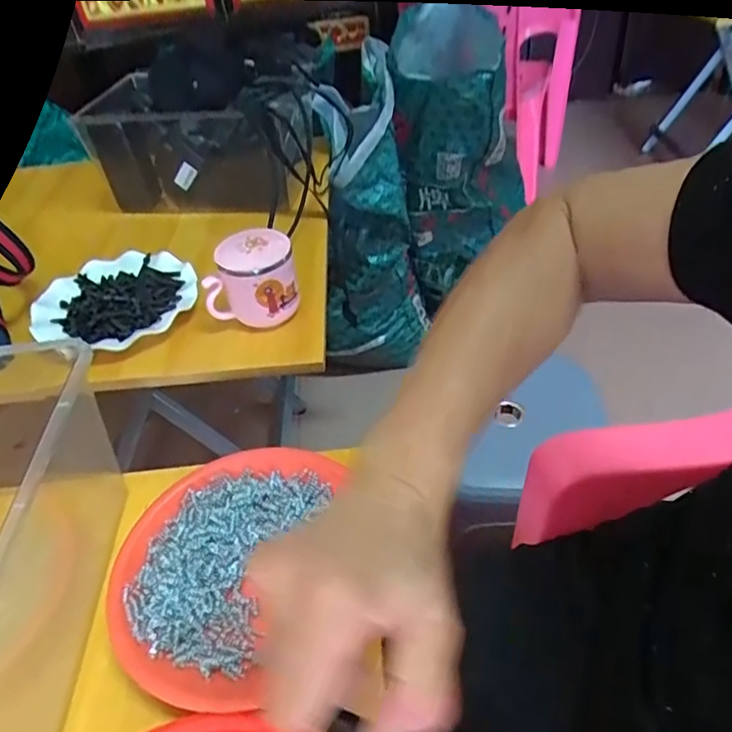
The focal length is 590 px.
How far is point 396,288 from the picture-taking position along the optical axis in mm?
1189

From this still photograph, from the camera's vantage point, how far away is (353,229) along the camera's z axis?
106.2cm

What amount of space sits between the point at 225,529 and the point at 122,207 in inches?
23.50

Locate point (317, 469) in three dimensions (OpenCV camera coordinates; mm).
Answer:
(-40, 83, 477)

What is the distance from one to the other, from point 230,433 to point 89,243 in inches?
21.47

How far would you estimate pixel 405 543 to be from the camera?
0.828 ft

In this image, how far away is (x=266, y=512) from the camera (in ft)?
1.51

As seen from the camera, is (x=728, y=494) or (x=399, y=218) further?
(x=399, y=218)

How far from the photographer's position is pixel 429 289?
4.202ft

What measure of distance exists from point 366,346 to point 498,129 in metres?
0.47

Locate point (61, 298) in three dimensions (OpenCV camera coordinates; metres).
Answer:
(-0.355, -0.078, 0.689)

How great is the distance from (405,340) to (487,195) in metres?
0.33

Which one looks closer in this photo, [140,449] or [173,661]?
[173,661]

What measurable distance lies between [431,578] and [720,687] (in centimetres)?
20.0

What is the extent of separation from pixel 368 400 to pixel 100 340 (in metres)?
0.71

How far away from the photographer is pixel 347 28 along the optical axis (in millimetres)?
1058

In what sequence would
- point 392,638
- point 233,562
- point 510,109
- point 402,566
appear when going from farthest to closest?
point 510,109 > point 233,562 > point 402,566 > point 392,638

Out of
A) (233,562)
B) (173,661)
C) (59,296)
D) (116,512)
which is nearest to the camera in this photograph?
(173,661)

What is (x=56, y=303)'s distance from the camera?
2.246 feet

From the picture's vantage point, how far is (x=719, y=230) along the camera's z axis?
0.871 ft

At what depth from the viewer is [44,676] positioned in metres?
0.42

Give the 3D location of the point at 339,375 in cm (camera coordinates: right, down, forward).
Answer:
(-5.7, 2.0, 125.5)
